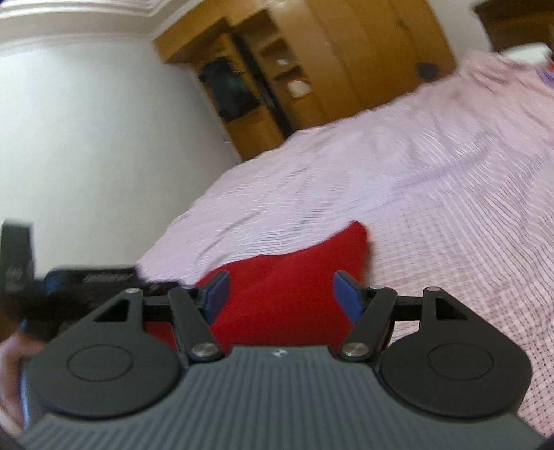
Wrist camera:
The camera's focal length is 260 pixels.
Query: How distant is point 327,407 from the white wall located at 87,138? Tell me briefly.
Result: Somewhere around 2.23 metres.
